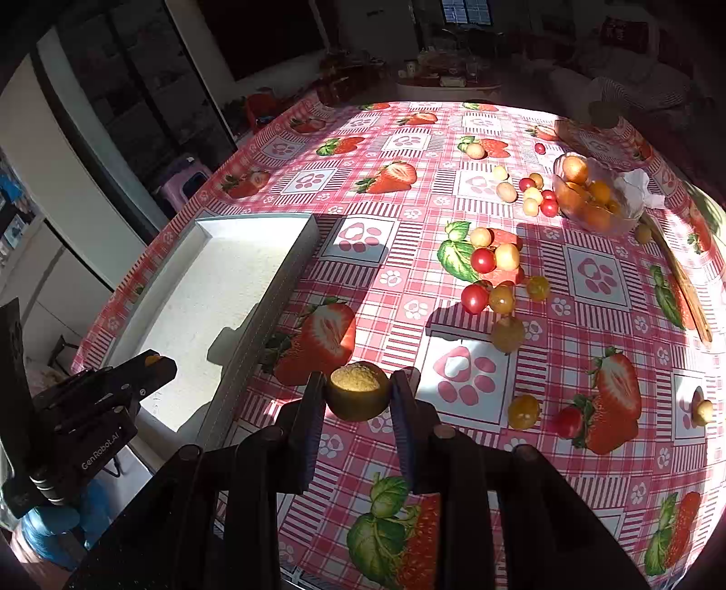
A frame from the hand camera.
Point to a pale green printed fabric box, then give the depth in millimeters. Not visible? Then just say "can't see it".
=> can't see it
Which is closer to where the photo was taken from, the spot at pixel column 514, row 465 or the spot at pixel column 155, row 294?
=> the spot at pixel column 514, row 465
